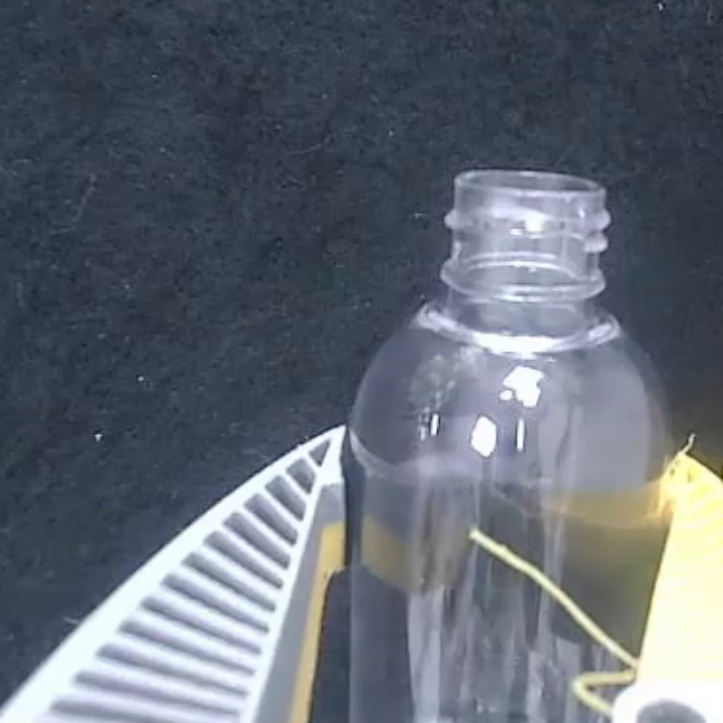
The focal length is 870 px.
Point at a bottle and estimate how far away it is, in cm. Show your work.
Position in the image: (510, 416)
Edge pixels: (347, 488), (658, 488)
Size in pixels = 658 - 347 = 311 px
Real size ~ 4.1 cm
Depth = focal length * real size / size in pixels = 870 * 4.1 / 311 = 11.5 cm
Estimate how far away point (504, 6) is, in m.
0.200
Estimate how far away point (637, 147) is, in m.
0.196
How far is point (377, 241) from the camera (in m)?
0.178
